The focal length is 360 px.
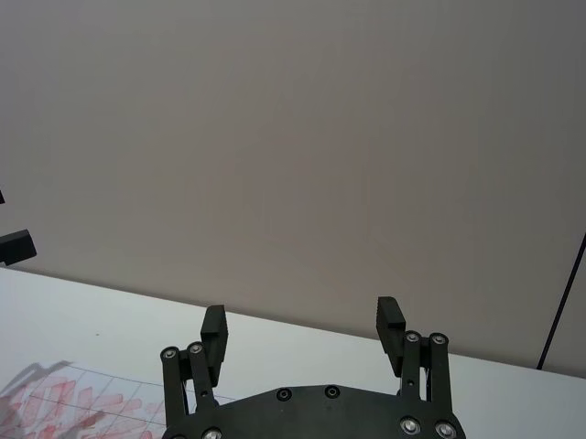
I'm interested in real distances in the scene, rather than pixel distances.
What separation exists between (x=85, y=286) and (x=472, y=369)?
49.7cm

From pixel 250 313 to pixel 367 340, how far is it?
0.485 feet

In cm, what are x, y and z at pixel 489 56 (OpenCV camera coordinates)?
(16.5, -13.7, 29.8)

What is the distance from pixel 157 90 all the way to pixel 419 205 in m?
0.300

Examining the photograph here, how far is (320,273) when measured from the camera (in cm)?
41.3

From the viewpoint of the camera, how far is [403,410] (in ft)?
0.309

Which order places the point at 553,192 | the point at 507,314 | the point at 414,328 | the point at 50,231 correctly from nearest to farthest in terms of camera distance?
the point at 553,192 < the point at 507,314 < the point at 414,328 < the point at 50,231

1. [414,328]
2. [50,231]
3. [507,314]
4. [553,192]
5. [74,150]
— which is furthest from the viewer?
[50,231]

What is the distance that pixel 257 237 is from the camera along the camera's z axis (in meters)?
0.418

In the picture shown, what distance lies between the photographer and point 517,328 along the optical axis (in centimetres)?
37.6

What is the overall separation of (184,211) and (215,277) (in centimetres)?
9.1

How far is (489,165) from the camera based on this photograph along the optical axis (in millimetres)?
327

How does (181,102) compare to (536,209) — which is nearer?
(536,209)

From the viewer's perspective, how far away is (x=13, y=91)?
0.433 m

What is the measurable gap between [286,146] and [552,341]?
343 mm

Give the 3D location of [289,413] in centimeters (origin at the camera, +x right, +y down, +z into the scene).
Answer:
(-0.1, 5.1, 9.5)

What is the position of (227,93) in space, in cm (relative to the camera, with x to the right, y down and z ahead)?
(-6.5, -12.8, 36.6)

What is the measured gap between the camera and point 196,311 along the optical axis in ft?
1.505

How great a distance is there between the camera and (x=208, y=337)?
14.8 cm

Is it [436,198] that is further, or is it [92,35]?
[92,35]

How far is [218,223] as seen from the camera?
42.5cm

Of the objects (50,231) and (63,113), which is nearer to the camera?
(63,113)

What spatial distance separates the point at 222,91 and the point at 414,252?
0.849ft
